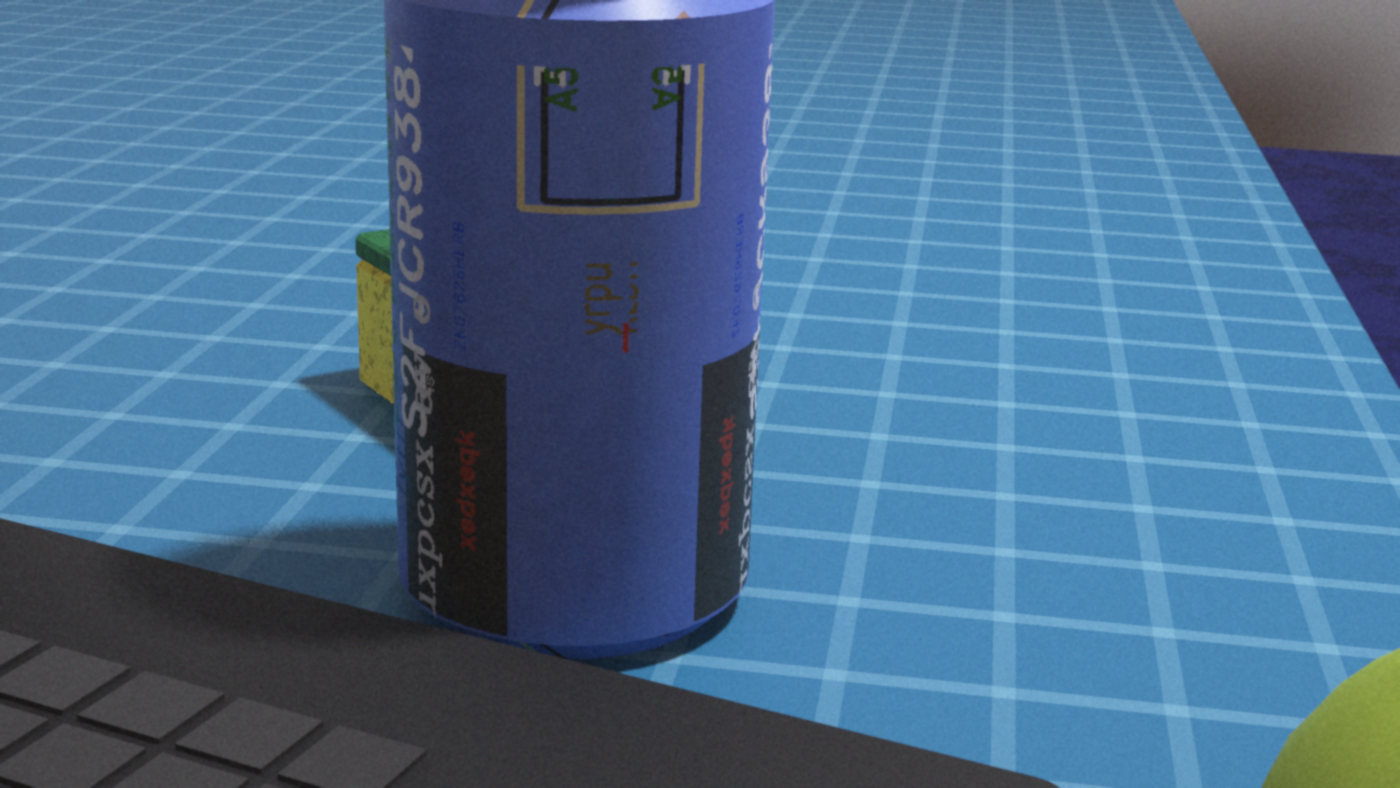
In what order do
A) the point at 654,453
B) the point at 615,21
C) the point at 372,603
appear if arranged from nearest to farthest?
the point at 615,21 < the point at 654,453 < the point at 372,603

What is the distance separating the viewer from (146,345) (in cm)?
49.8

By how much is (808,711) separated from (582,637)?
0.042m

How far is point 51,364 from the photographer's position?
18.96 inches

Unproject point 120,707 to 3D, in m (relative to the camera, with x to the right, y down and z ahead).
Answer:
(-0.092, 0.050, 0.295)

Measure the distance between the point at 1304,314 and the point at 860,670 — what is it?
0.905 feet

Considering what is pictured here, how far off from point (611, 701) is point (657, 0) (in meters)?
0.114

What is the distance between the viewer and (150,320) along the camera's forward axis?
1.700ft

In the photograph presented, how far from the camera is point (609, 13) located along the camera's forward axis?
297mm

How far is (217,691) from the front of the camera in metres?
0.300

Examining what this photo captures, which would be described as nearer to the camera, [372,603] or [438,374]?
[438,374]

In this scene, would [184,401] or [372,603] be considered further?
[184,401]

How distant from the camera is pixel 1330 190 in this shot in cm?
417.5

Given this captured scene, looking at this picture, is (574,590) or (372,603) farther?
(372,603)

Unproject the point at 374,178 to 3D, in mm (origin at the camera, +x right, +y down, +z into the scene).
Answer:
(-119, -79, 680)

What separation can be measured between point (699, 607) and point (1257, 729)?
3.98 inches

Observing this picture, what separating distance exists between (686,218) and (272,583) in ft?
0.389

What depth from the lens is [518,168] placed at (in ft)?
0.999

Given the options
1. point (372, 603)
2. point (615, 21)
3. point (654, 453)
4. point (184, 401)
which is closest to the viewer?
point (615, 21)

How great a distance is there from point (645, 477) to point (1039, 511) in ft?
0.400

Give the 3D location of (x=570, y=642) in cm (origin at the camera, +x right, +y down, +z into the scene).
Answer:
(-2.3, 4.5, 33.4)

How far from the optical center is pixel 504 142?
30.4 centimetres

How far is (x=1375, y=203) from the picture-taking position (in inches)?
160.35
